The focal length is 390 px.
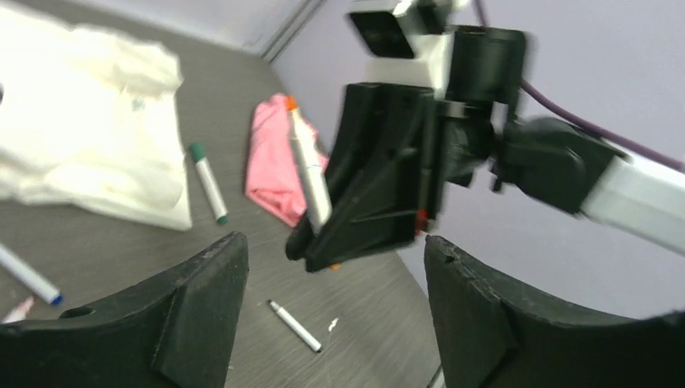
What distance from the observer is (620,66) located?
1.926ft

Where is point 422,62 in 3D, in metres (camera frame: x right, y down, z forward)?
(0.050, -0.083, 0.245)

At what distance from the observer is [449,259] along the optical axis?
0.116 m

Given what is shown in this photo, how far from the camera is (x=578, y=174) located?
0.275 metres

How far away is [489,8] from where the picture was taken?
0.670 meters

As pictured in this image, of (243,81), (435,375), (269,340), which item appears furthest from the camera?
(243,81)

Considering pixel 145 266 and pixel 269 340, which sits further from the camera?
pixel 269 340

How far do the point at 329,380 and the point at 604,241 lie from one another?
483mm

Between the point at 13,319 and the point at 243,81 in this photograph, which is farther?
the point at 243,81

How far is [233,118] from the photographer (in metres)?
0.631

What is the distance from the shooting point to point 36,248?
31.1 centimetres

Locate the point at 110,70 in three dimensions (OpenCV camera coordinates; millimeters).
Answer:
(-264, -141, 441)

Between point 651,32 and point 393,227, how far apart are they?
22.92 inches

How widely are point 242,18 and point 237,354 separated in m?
0.644

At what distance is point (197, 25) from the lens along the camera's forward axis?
71.7 centimetres

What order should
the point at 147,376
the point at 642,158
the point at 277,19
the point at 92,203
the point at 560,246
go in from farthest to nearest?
the point at 277,19 → the point at 560,246 → the point at 92,203 → the point at 642,158 → the point at 147,376

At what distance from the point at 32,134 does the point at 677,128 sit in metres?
0.784

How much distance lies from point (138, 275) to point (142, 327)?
33.1cm

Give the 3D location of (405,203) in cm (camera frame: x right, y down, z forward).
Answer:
(4.1, 0.6, 25.2)

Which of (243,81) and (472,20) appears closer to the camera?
(472,20)

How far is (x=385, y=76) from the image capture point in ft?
0.866

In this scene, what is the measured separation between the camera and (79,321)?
0.221 feet

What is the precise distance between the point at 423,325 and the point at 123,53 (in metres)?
0.592
